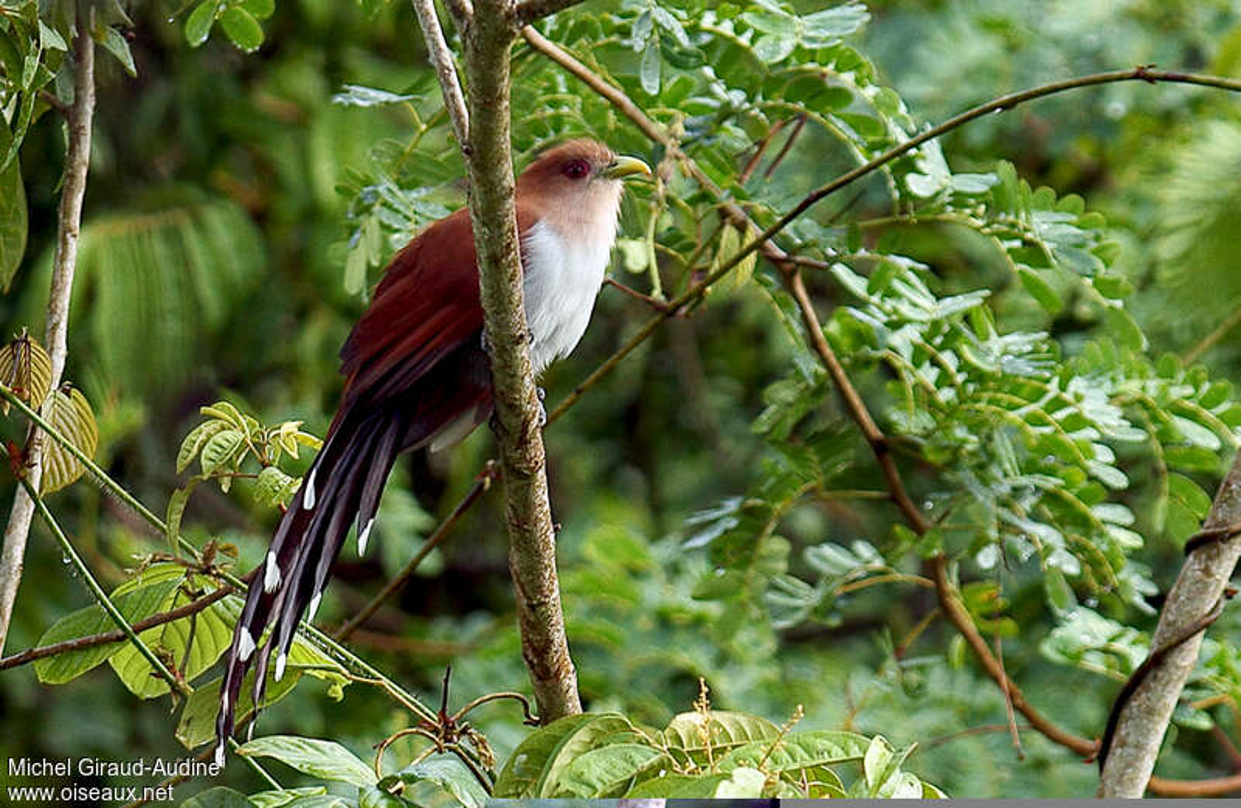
Distance (the bird @ [425, 382], the point at [1061, 441])	0.39 meters.
Euclidean distance the point at [422, 284] to the point at [563, 47]	0.18 meters.
the point at [739, 562] or the bird farther away	The point at [739, 562].
distance from camera to the point at [563, 47]	1.32 meters.
depth of the point at [422, 284]	1.24 meters.
distance camera to the point at [1061, 441]	1.31 meters.
